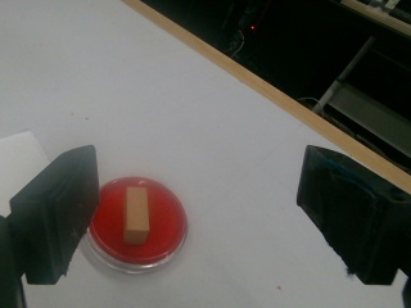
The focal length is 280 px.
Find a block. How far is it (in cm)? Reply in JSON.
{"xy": [136, 215], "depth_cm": 18.8}
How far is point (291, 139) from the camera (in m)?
0.379
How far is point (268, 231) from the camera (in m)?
0.259
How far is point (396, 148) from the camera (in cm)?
144.1
